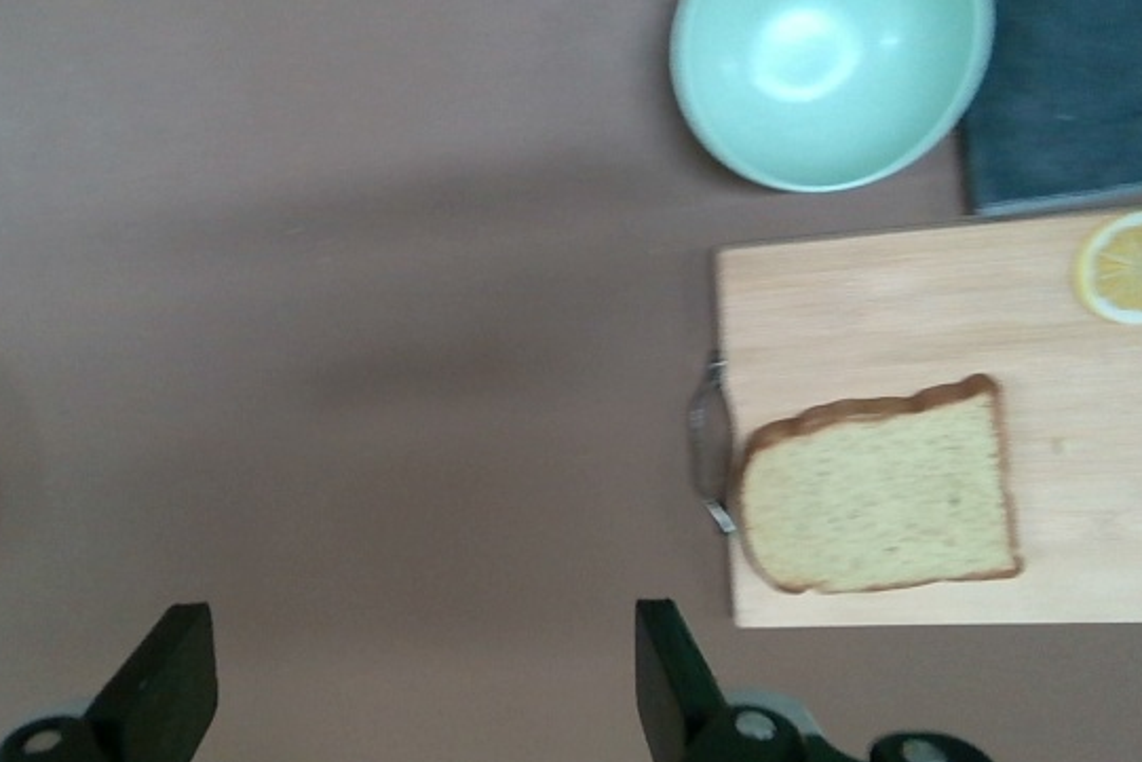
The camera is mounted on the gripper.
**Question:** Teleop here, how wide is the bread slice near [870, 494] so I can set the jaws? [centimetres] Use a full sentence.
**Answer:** Edge to edge, the bread slice near [870, 494] spans 14 centimetres.

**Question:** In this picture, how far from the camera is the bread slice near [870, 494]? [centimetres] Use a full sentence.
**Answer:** From the viewpoint of this photo, the bread slice near [870, 494] is 45 centimetres away.

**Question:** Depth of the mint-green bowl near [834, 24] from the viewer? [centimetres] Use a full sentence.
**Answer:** Seen from the camera, the mint-green bowl near [834, 24] lies at a depth of 40 centimetres.

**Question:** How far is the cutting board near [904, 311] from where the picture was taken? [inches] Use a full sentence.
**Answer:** In this image, the depth of the cutting board near [904, 311] is roughly 17 inches.

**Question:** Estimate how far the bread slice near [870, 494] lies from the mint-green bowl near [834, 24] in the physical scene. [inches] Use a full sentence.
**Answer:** Between the mint-green bowl near [834, 24] and the bread slice near [870, 494], the distance is 10 inches.

